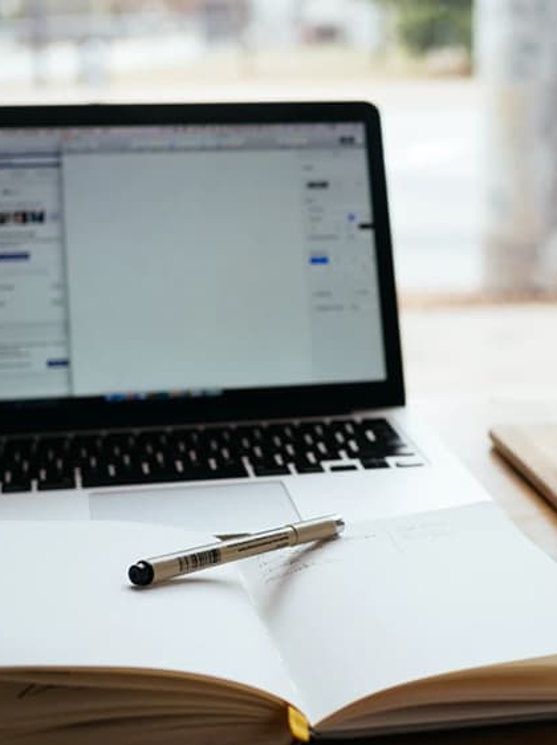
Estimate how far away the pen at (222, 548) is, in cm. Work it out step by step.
Edge pixels: (128, 577), (344, 523)
Real span parallel to the image plane: about 13.7 cm
Apparent span = sqrt((344 - 128)^2 + (577 - 523)^2) = 223 px
Focal length: about 1190 px
Depth = focal length * real span / apparent span = 1190 * 13.7 / 223 = 73.1 cm
